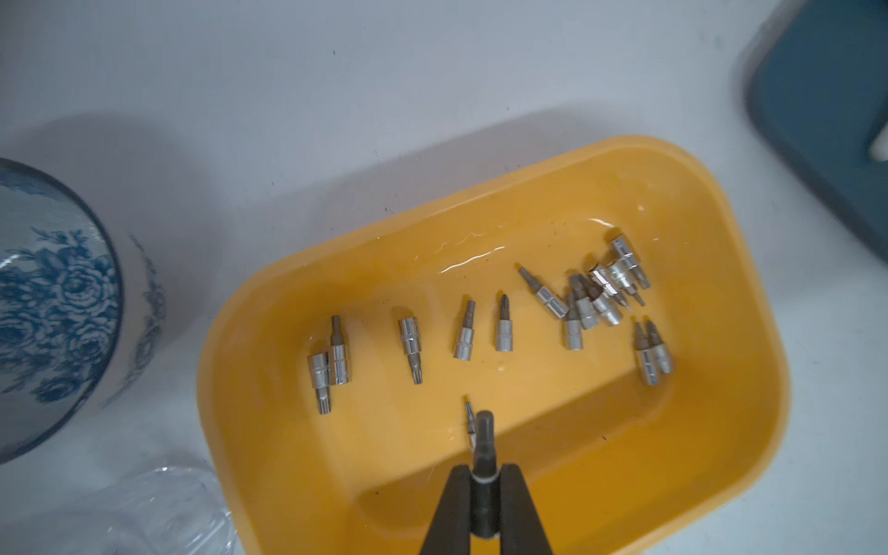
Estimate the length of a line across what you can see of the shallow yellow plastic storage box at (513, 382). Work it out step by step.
Physical size ≈ 26.2 cm
Opposite edges: (224, 487), (763, 293)
Size in the image = sqrt((763 - 224)^2 + (487 - 293)^2) = 573 px
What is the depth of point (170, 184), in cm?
18.8
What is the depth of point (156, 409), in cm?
17.7
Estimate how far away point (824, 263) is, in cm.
23.4
